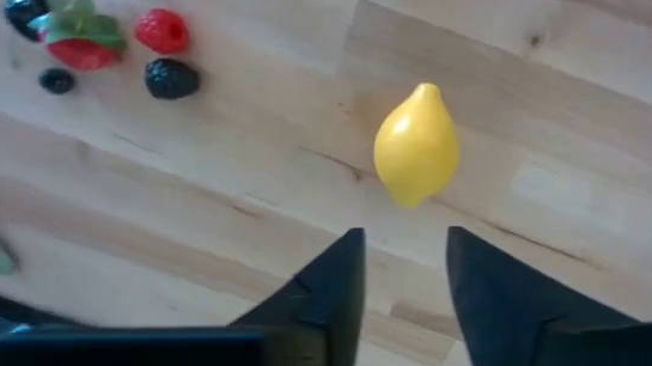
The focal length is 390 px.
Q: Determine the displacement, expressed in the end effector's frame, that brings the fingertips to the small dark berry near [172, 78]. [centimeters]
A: Left by 12.0 centimeters / up by 3.5 centimeters / forward by 11.8 centimeters
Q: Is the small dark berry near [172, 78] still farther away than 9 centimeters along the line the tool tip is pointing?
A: Yep
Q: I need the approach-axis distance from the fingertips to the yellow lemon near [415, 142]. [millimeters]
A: Approximately 84 millimeters
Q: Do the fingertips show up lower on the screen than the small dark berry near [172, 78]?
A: Yep
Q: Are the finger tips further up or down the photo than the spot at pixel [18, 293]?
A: Up
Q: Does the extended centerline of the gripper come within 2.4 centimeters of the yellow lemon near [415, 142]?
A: Yep
